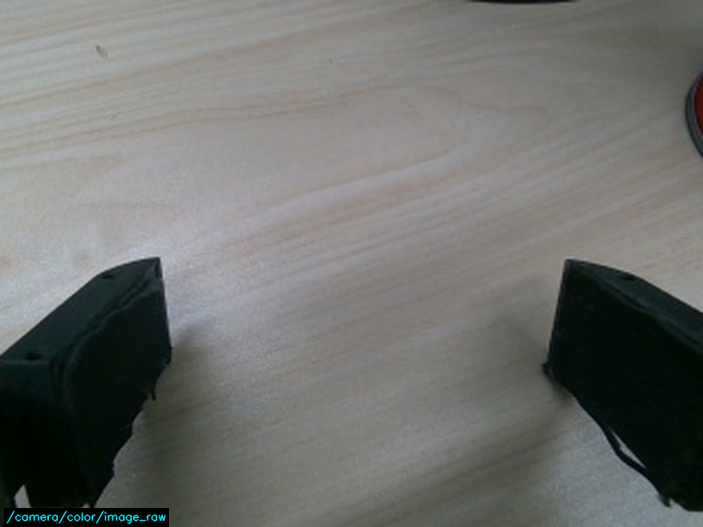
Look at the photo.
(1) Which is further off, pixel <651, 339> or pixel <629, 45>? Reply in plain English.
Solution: Pixel <629, 45> is farther.
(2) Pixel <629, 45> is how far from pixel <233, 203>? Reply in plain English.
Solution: Looks like 134 millimeters.
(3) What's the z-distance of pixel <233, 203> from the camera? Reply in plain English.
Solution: About 119 millimeters.
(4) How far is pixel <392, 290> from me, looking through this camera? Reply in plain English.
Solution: Maybe 109 millimeters.
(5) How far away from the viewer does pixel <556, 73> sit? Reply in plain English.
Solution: It's 148 millimeters away.
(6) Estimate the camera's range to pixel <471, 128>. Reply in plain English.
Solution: About 135 millimeters from the camera.
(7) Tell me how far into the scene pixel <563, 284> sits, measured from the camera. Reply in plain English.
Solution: That's 87 millimeters.
